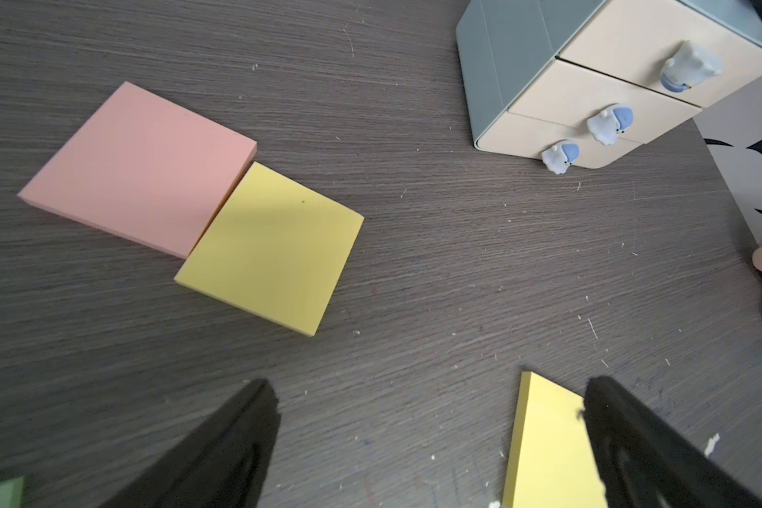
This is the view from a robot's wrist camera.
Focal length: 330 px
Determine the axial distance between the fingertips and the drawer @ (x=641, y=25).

166 millimeters

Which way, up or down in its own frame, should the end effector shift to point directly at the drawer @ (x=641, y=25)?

up

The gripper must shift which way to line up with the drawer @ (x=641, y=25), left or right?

right

